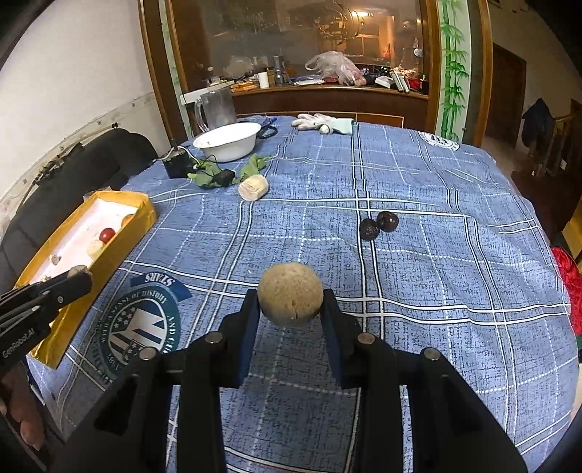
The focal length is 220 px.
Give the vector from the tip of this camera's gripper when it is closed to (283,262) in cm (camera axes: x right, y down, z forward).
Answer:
(-0.6, -1.3, 10.7)

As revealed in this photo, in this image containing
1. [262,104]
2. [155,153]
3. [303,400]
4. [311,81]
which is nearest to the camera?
[303,400]

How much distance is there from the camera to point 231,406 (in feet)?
0.442

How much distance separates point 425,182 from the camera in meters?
0.316

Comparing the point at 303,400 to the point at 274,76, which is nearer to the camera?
the point at 303,400

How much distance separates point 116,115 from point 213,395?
162.5 cm

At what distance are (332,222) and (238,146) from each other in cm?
26.0

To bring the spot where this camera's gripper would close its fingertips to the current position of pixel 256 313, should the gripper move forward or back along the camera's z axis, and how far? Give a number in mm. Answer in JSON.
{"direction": "back", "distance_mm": 27}

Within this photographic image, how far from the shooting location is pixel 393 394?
0.158 ft

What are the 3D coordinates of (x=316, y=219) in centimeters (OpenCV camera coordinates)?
(3.5, -2.6, 27.1)

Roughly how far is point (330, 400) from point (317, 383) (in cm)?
1.8

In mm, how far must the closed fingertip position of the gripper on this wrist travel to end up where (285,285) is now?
31

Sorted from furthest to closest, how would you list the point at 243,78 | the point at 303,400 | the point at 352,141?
1. the point at 243,78
2. the point at 352,141
3. the point at 303,400

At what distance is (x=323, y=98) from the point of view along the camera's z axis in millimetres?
752

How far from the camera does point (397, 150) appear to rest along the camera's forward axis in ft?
1.357

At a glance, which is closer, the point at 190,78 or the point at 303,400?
the point at 303,400

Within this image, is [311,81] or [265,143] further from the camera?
[311,81]

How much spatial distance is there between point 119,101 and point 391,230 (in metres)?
1.638

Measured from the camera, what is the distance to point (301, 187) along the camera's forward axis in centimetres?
32.1

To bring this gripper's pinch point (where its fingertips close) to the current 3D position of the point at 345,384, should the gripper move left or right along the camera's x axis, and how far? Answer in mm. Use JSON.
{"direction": "right", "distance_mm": 19}

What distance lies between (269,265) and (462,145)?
1.993ft

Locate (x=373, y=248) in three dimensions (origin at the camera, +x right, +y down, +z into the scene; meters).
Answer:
(0.095, 0.009, 0.236)

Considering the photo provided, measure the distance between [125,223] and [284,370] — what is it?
0.280 metres

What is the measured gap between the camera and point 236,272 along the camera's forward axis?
23.2 cm

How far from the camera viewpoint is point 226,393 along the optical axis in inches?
5.59

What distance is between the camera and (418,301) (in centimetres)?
18.2

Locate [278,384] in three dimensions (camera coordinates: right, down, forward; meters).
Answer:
(-0.008, 0.111, 0.147)
